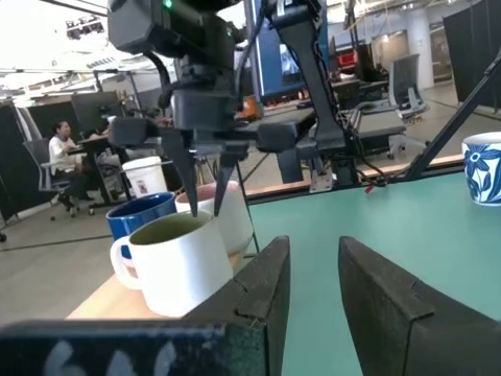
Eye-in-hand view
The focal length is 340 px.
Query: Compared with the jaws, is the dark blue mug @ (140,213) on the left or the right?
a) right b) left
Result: b
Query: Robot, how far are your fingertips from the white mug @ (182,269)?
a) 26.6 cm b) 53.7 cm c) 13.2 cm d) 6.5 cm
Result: a
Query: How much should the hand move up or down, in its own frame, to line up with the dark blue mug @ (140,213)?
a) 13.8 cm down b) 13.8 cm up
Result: a
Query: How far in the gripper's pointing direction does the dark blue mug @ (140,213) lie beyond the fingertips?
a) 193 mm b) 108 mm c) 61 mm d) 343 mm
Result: d
